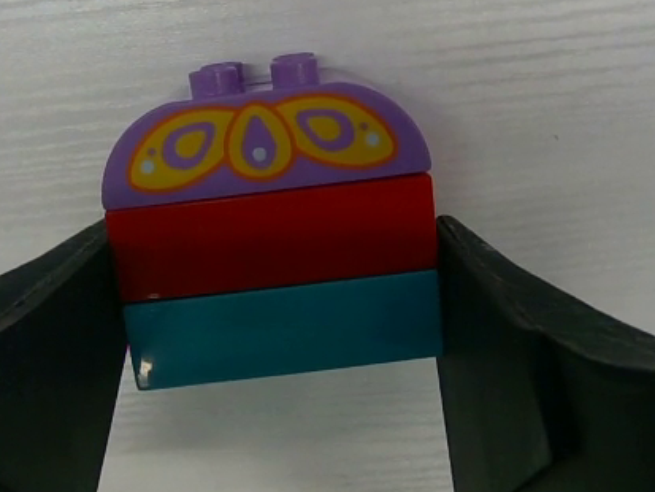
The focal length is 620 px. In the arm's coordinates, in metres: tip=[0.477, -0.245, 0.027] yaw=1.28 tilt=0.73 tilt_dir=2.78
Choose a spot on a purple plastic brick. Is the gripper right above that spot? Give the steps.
Purple plastic brick: at (216, 84)
Going straight down, the gripper lands at: (280, 227)
Error right in the image ~ -0.013 m
Error up in the image ~ 0.035 m
Image right, in the arm's axes = (cos(yaw), sin(yaw)) = (cos(1.28), sin(1.28)) = (0.287, 0.958)
Image up, in the arm's axes = (-sin(yaw), cos(yaw)) = (-0.958, 0.287)
Move = error right * image right + error up * image up = -0.013 * (0.287, 0.958) + 0.035 * (-0.958, 0.287) = (-0.037, -0.002) m
Target = tip + move = (0.477, -0.245) + (-0.037, -0.002) = (0.440, -0.247) m
Distance to move = sqrt((-0.037)**2 + (-0.002)**2) = 0.037 m
Lined up (within 0.02 m)? 0.037 >= 0.02, so no
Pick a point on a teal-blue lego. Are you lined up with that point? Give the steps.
Teal-blue lego: at (370, 321)
Going straight down, the gripper lands at: (280, 227)
Error right in the image ~ 0.017 m
Error up in the image ~ -0.011 m
Image right, in the arm's axes = (cos(yaw), sin(yaw)) = (cos(1.28), sin(1.28)) = (0.287, 0.958)
Image up, in the arm's axes = (-sin(yaw), cos(yaw)) = (-0.958, 0.287)
Move = error right * image right + error up * image up = 0.017 * (0.287, 0.958) + (-0.011) * (-0.958, 0.287) = (0.015, 0.013) m
Target = tip + move = (0.477, -0.245) + (0.015, 0.013) = (0.492, -0.232) m
Distance to move = sqrt(0.015**2 + 0.013**2) = 0.01985 m
Lined up (within 0.02 m)? 0.01985 < 0.02, so yes
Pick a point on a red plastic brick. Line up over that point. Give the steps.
Red plastic brick: at (325, 234)
Going straight down, the gripper lands at: (280, 227)
Error right in the image ~ 0.008 m
Error up in the image ~ 0.008 m
Image right, in the arm's axes = (cos(yaw), sin(yaw)) = (cos(1.28), sin(1.28)) = (0.287, 0.958)
Image up, in the arm's axes = (-sin(yaw), cos(yaw)) = (-0.958, 0.287)
Move = error right * image right + error up * image up = 0.008 * (0.287, 0.958) + 0.008 * (-0.958, 0.287) = (-0.005, 0.010) m
Target = tip + move = (0.477, -0.245) + (-0.005, 0.010) = (0.472, -0.235) m
Distance to move = sqrt((-0.005)**2 + 0.010**2) = 0.011 m
Lined up already (within 0.02 m)? 0.011 < 0.02, so yes
